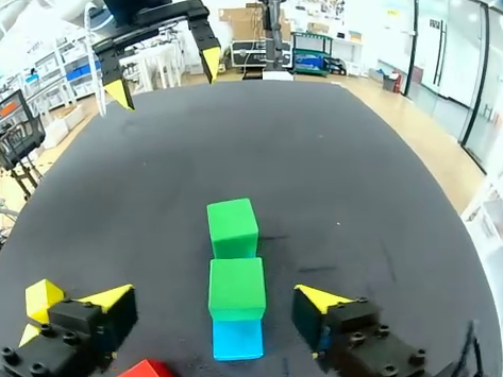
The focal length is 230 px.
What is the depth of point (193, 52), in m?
3.008
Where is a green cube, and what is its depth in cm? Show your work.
Location: (235, 278)
Endpoints: (210, 289), (264, 289)
Apparent span = 264 − 210 = 54 px
Physical span ≈ 2.8 cm
Distance from the camera = focal length × physical span / apparent span = 230 × 2.8 / 54 = 11.9 cm
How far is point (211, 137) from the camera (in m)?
0.331
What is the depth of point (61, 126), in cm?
221.9
